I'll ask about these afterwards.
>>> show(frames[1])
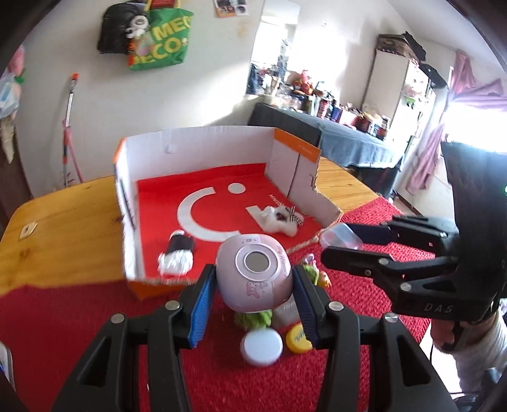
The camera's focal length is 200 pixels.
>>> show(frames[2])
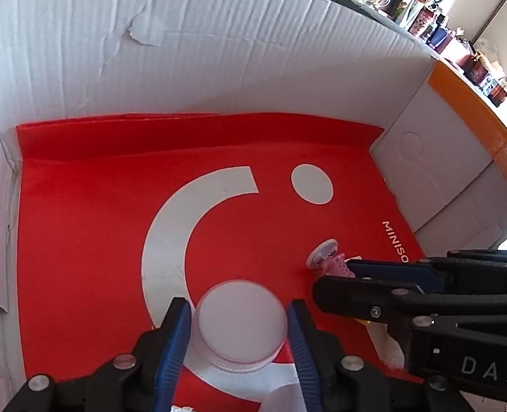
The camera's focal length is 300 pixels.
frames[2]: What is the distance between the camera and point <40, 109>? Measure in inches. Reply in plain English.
4.3 in or so.
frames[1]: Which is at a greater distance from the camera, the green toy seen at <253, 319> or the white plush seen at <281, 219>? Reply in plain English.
The white plush is farther.
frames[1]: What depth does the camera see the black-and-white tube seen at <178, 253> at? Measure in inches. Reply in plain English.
The camera is 7.4 in from the black-and-white tube seen at <178, 253>.
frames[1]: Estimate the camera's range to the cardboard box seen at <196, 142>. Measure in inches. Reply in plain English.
I'd say 11.5 in.
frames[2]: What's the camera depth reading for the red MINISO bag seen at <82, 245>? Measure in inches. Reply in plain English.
I'd say 4.6 in.
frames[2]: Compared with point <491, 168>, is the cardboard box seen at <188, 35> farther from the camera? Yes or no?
No.
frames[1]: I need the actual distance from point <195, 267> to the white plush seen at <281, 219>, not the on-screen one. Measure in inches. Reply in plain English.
The distance is about 5.2 in.
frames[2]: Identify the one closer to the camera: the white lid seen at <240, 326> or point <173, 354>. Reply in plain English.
Going with point <173, 354>.
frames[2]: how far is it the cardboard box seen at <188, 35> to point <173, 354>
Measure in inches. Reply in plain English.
Roughly 5.1 in.
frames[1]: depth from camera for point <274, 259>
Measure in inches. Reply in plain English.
4.4 in or so.
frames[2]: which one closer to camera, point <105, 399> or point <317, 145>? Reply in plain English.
That would be point <105, 399>.
